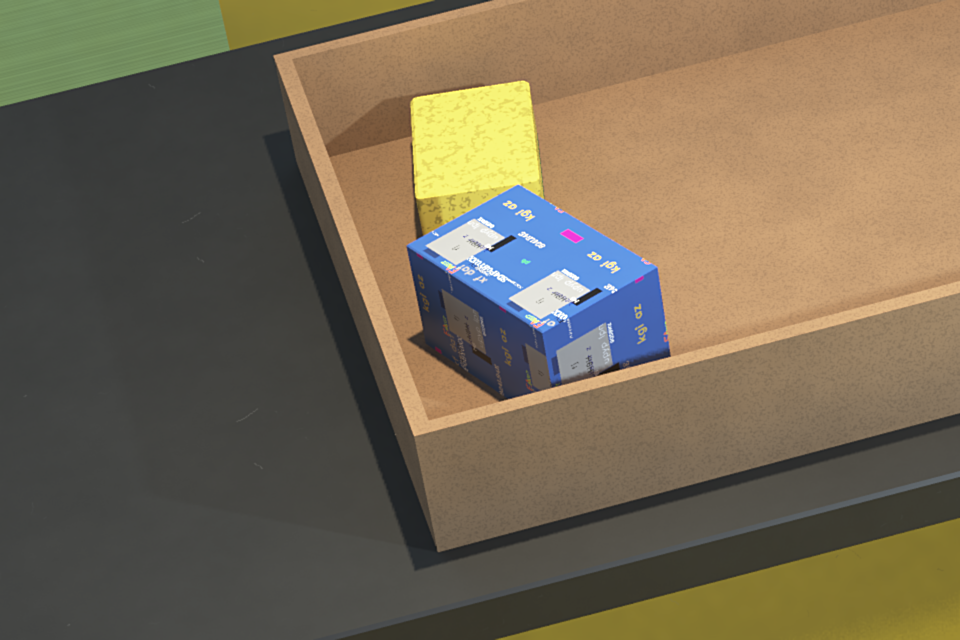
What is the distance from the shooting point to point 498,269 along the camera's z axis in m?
1.847

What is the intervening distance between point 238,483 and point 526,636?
40.24 inches

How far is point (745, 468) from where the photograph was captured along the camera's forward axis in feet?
5.871

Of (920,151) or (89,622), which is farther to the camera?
(920,151)

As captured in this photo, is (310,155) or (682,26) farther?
(682,26)

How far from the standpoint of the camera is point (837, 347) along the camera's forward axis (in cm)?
176.1

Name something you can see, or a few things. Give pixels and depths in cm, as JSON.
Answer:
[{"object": "sponge", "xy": [472, 149], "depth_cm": 199.9}]

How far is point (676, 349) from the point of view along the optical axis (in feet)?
6.166

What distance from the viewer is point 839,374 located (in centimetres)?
177.0

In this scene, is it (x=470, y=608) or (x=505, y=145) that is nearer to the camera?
(x=470, y=608)

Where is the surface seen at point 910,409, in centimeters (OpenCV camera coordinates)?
(22.2, 4.6, 179.3)

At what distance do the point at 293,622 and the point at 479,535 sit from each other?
0.106 metres

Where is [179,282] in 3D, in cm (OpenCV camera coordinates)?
(-17.4, -2.2, 201.2)

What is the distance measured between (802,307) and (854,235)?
0.071m

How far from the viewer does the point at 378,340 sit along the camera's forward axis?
5.921 ft

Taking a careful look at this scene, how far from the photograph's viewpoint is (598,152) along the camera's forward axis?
2.051 m

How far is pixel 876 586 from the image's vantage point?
2.825m

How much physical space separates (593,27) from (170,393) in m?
0.360
